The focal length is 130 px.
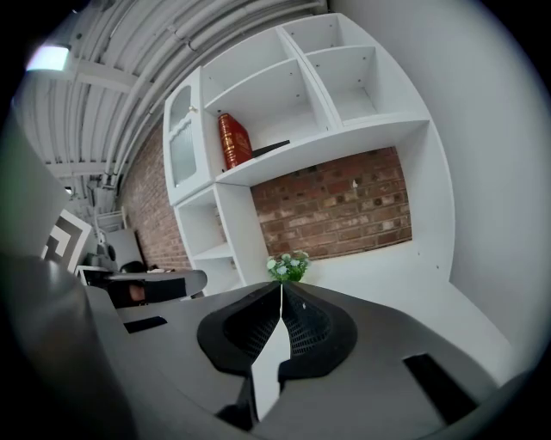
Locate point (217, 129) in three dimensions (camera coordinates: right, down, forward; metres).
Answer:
(-0.264, -0.376, 0.437)

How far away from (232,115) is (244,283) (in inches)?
27.41

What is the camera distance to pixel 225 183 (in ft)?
1.481

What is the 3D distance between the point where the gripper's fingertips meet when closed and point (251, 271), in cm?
41.7

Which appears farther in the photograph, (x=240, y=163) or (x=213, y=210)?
(x=213, y=210)

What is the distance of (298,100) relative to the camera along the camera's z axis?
0.462m

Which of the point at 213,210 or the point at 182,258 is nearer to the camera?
the point at 213,210

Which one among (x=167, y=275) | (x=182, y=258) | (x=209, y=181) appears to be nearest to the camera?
(x=167, y=275)

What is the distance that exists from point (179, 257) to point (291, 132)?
139.4 cm

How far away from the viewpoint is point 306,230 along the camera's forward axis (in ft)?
2.114

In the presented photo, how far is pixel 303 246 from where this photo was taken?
66.2cm

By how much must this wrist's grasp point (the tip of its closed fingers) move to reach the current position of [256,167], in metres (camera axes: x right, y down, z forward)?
(-0.069, -0.218, 0.274)

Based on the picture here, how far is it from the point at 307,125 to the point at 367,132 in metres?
0.311

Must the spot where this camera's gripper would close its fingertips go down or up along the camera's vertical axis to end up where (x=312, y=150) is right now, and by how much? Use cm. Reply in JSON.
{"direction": "up", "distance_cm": 26.1}

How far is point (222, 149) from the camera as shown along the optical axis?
453mm

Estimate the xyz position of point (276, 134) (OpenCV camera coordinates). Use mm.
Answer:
(-23, -404, 542)

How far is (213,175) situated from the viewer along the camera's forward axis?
1.295 feet

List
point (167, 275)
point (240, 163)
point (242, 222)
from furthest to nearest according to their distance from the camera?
point (242, 222), point (240, 163), point (167, 275)

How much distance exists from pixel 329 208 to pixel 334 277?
318 millimetres

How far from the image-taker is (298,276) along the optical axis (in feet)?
1.560

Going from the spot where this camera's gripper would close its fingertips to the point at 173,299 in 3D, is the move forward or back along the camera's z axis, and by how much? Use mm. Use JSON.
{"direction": "back", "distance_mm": 19}

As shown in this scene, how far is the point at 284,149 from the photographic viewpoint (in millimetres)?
315

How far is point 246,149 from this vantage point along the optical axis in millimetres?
525

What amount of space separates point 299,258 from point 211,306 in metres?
0.467

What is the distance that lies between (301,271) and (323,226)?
25.0 cm

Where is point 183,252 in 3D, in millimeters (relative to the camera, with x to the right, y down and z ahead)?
(-895, 291, 1006)

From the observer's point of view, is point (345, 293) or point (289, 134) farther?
point (289, 134)
